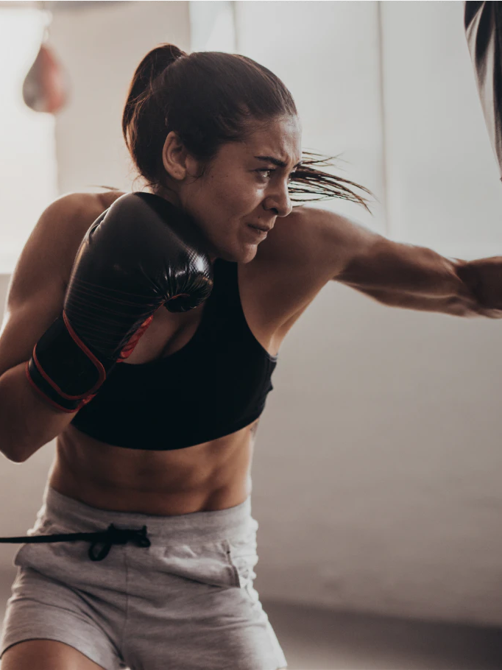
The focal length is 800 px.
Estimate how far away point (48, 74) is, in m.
2.834
